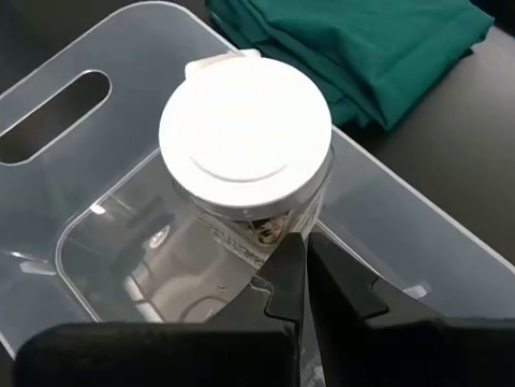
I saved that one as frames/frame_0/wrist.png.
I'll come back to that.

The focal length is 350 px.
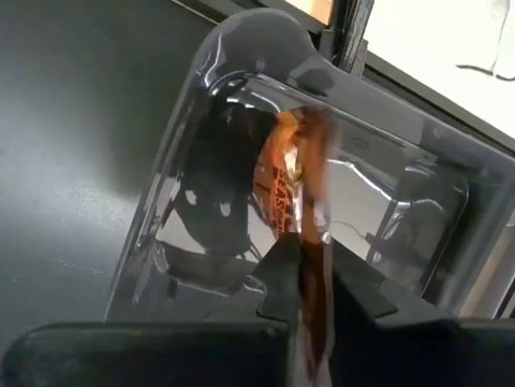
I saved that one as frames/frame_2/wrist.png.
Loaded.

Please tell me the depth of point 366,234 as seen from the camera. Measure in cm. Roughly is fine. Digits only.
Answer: 23
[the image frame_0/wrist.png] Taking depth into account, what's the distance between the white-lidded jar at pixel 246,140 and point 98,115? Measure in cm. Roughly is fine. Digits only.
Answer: 13
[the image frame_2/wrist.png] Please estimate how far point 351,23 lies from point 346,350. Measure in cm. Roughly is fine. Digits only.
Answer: 15
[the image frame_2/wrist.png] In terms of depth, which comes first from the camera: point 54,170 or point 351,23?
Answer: point 351,23
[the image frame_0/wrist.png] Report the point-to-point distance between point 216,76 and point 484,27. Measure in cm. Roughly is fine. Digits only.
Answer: 20
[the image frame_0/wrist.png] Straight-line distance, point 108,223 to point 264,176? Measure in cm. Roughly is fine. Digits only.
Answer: 17
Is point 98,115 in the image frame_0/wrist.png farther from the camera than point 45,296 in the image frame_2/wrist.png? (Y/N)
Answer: N
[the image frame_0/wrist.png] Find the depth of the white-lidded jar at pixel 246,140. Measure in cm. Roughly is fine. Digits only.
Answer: 9
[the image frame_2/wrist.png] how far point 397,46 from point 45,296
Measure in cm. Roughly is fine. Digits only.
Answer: 26
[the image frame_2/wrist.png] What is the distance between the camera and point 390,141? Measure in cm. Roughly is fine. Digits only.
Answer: 21
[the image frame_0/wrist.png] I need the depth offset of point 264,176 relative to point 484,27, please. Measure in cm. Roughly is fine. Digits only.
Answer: -12
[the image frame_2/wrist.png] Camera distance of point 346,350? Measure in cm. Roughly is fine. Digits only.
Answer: 7
